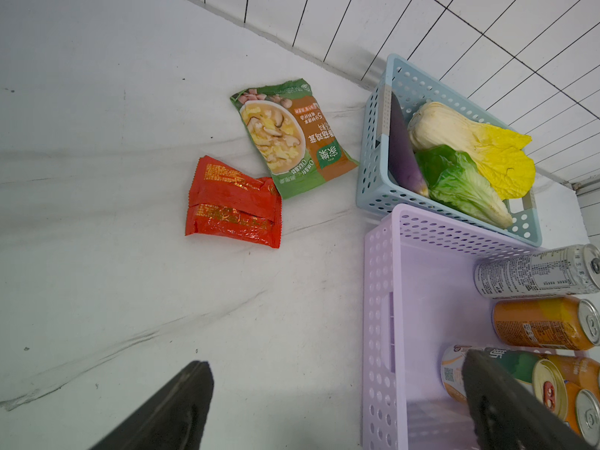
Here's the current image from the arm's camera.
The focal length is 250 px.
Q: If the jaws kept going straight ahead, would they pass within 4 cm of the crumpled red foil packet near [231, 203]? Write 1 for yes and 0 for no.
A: 0
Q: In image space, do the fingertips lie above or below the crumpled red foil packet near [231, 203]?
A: below
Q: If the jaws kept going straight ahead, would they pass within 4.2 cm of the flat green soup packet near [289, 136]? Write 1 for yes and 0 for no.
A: 0
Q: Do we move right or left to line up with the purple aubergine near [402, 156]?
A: right
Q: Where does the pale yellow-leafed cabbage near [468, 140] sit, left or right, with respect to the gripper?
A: right
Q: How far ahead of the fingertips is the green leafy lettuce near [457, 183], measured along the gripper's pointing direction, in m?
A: 0.256 m
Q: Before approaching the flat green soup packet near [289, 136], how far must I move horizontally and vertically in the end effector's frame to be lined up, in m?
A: left 0.039 m and up 0.036 m
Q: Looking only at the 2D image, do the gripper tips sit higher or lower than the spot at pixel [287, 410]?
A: higher
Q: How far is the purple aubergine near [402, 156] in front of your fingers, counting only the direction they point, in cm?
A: 28.6 cm
